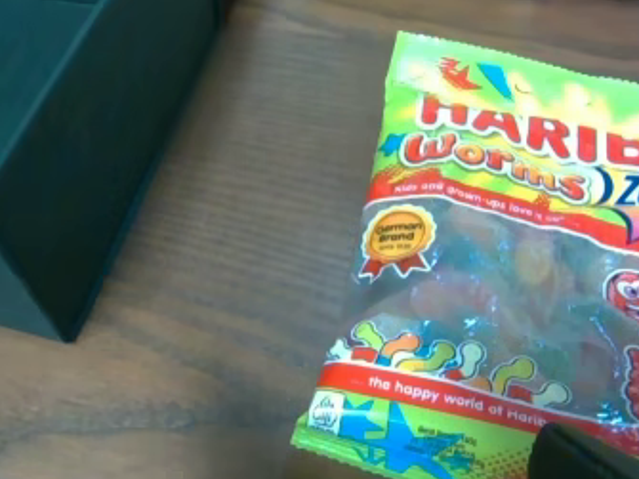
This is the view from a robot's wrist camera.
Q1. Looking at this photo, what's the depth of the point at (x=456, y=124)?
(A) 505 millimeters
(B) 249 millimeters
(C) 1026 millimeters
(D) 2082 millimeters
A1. B

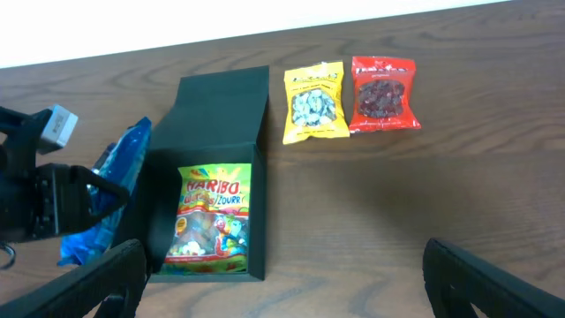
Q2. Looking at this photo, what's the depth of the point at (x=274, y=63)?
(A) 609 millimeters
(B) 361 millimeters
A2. A

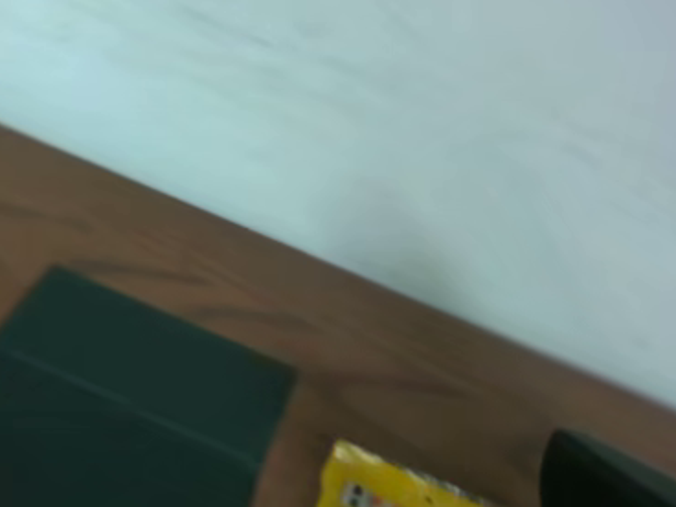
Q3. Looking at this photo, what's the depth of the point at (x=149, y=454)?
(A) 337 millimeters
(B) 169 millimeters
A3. A

